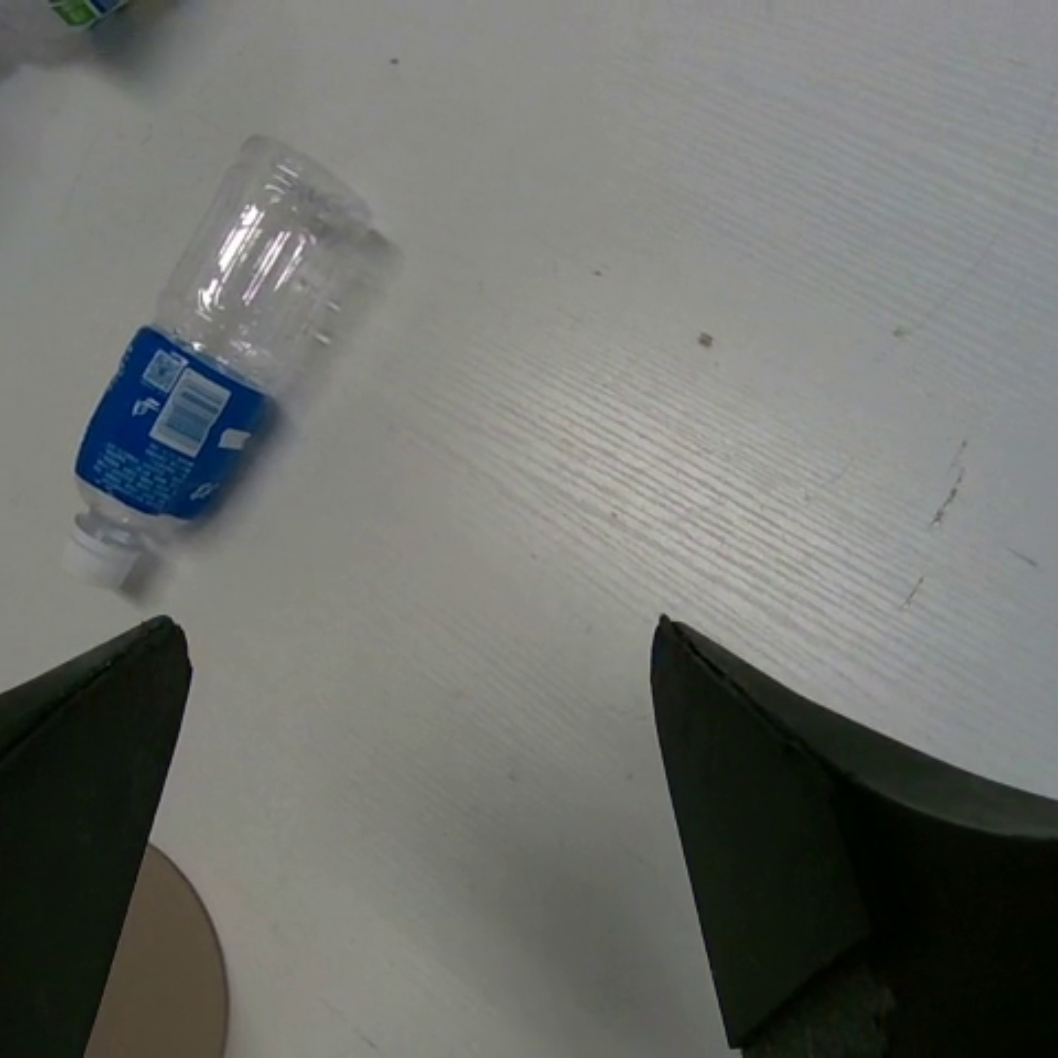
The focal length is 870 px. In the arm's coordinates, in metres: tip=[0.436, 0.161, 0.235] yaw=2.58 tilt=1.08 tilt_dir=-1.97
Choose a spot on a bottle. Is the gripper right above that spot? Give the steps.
Bottle: pixel (250, 298)
Spot straight below the gripper: (588, 670)
Gap right in the picture ≈ -0.149 m
Gap up in the picture ≈ 0.169 m
Picture right, in the arm's axes = (cos(yaw), sin(yaw)) = (cos(2.58), sin(2.58)) = (-0.846, 0.533)
Picture up, in the arm's axes = (-sin(yaw), cos(yaw)) = (-0.533, -0.846)
Move = gap right × picture right + gap up × picture up = -0.149 × (-0.846, 0.533) + 0.169 × (-0.533, -0.846) = (0.036, -0.222) m
Goal = tip + move = (0.436, 0.161) + (0.036, -0.222) = (0.472, -0.061) m
Length of the move = √(0.036² + (-0.222)²) = 0.225 m
Lined up (within 0.02 m)? 0.225 ≥ 0.02, so no
